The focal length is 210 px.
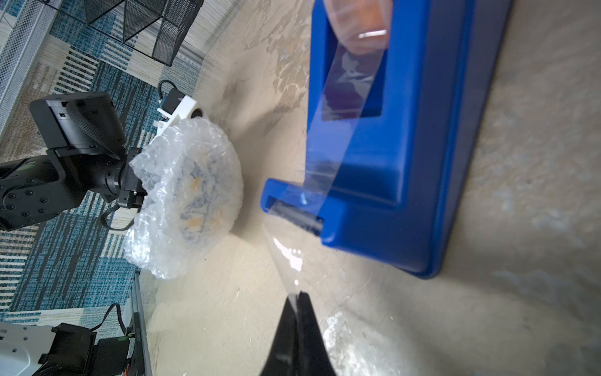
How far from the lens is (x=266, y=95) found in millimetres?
272

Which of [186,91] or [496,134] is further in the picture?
[186,91]

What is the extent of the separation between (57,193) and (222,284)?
230 millimetres

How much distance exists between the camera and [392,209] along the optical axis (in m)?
0.069

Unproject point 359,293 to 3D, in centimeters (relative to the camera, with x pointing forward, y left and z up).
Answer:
(11.8, -3.5, -5.5)

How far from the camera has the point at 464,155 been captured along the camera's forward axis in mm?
85

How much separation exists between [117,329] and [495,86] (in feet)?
2.585

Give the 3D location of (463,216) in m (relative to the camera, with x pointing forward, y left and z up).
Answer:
(0.091, -0.072, -0.012)

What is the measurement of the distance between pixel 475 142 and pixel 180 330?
1.238 feet

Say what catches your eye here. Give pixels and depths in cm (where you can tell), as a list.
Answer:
- blue tape dispenser (406,163): 6.8 cm
- clear tape strip (283,257)
- bowl (201,192): 18.1 cm

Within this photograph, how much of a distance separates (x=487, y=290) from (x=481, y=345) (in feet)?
0.061

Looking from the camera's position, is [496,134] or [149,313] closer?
[496,134]

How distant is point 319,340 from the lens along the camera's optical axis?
6.8 cm

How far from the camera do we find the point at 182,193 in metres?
0.166

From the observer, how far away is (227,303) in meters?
0.221

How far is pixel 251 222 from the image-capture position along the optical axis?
223mm

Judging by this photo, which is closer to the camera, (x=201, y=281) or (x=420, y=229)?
(x=420, y=229)

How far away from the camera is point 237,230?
0.795ft
